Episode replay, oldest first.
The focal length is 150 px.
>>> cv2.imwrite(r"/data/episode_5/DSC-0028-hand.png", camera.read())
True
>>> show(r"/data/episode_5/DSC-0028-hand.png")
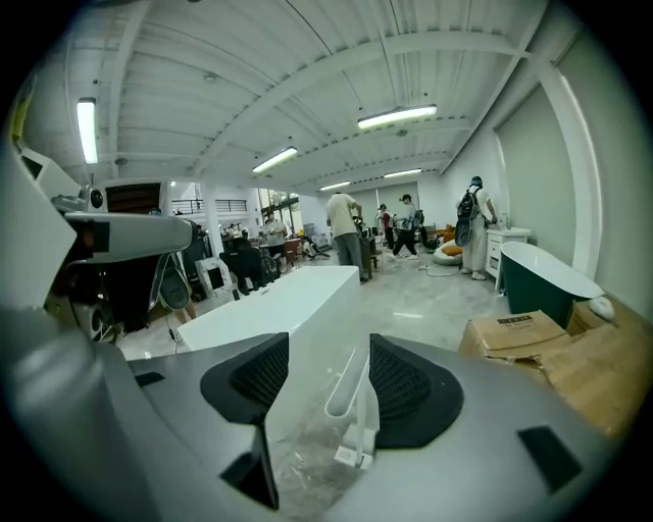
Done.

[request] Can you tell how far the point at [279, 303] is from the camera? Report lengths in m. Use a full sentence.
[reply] The range from the camera to the point at [279, 303] is 0.98 metres.
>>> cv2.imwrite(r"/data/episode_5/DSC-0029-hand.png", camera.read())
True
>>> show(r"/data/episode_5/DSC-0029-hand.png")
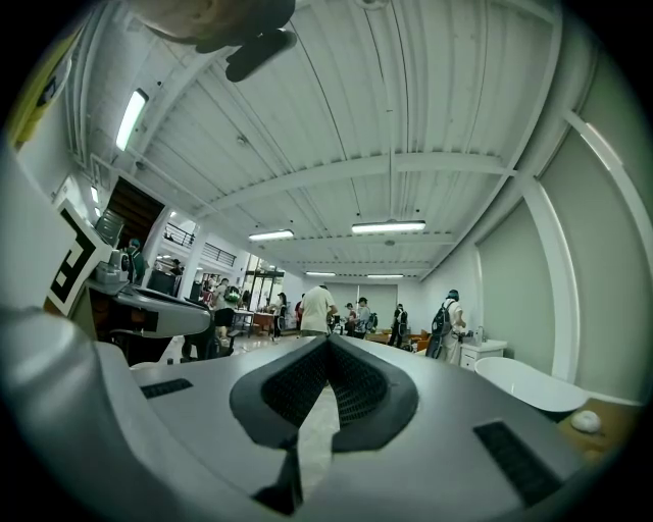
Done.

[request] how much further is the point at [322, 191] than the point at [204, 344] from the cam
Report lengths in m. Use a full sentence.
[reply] The range offset of the point at [322, 191] beyond the point at [204, 344] is 1.11 metres.
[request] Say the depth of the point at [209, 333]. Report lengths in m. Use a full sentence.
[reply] In this image, the depth of the point at [209, 333] is roughly 1.21 metres.
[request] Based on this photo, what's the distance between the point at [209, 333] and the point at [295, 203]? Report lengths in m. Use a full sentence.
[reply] Measured in 3D, the distance from the point at [209, 333] to the point at [295, 203] is 2.31 metres.
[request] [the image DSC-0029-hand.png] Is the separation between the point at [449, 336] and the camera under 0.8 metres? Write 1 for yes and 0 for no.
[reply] 0
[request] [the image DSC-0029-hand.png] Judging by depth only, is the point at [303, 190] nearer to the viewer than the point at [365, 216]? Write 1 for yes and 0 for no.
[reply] 1
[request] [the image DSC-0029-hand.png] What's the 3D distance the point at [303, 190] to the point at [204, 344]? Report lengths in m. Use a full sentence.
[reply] The distance of the point at [303, 190] from the point at [204, 344] is about 2.38 metres.
